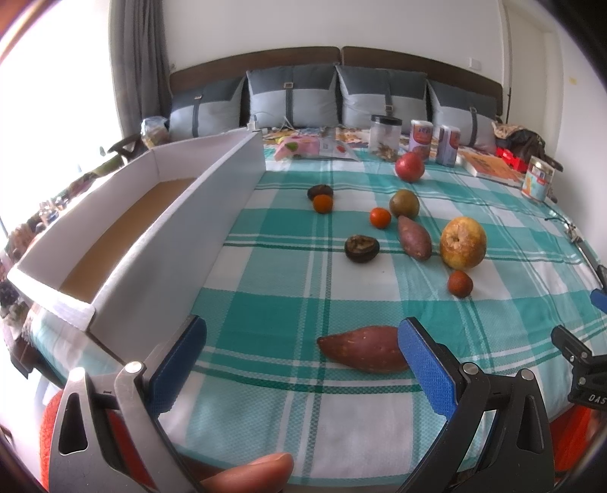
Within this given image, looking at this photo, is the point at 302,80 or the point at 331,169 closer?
the point at 331,169

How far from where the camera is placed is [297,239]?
31.6 centimetres

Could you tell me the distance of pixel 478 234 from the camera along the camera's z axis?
0.211m

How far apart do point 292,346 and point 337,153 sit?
19.26 inches

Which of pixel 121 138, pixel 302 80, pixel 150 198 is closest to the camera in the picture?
pixel 150 198

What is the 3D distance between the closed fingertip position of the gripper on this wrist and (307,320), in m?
0.094

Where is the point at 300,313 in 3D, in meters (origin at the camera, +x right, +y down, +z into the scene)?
(0.000, 0.061, 0.225)

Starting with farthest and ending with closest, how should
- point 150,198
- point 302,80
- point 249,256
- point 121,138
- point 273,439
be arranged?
point 121,138
point 302,80
point 150,198
point 249,256
point 273,439

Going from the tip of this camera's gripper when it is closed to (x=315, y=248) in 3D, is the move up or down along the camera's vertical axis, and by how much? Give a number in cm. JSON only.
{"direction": "up", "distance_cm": 3.8}

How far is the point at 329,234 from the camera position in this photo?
32.1 cm

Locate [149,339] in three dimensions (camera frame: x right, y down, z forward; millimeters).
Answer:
(-126, 74, 155)

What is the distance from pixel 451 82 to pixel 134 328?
188.1 cm

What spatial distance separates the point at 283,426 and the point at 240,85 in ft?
5.465

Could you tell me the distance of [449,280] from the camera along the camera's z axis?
224mm

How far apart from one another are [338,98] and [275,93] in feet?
1.239

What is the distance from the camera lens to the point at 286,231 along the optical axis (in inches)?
13.01

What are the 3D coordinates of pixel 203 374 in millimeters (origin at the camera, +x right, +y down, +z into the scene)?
(-86, 109, 174)

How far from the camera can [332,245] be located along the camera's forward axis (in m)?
0.303

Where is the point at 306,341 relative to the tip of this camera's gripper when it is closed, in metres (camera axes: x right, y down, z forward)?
(0.005, 0.047, 0.071)

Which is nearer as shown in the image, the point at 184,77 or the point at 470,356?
the point at 470,356

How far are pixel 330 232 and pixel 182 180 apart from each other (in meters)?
0.416

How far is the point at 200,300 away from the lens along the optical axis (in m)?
0.239

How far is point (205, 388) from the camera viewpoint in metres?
0.164

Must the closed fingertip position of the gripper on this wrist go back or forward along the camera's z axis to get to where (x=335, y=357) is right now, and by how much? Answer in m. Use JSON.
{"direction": "forward", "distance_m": 0.044}

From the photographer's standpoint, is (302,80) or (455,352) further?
(302,80)

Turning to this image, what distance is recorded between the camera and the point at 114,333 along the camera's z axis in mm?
116

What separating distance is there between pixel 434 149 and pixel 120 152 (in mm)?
1694
